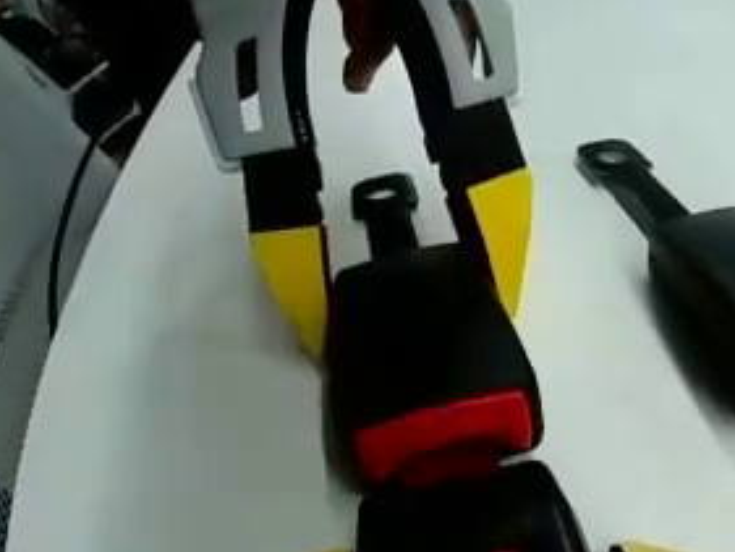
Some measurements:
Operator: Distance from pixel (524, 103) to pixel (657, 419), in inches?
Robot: 8.0 inches
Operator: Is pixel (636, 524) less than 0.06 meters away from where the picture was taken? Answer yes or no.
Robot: no
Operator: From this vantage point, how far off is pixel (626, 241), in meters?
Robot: 0.183 meters
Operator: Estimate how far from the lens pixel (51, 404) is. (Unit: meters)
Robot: 0.188 meters
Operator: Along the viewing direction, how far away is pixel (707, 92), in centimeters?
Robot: 26.4 centimeters
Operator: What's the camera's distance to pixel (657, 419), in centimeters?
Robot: 12.8 centimeters
